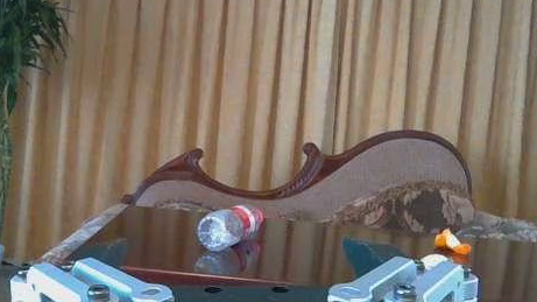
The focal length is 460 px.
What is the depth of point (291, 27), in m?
2.773
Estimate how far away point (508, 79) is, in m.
2.814
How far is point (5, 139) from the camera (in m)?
2.233
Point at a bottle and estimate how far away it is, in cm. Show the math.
Location: (223, 227)
Edge pixels: (225, 210), (236, 242)
Size in pixels = √((236 - 225)² + (242 - 210)²) = 34 px
Actual size ≈ 5.9 cm
Depth = focal length · actual size / size in pixels = 460 · 5.9 / 34 = 79.8 cm
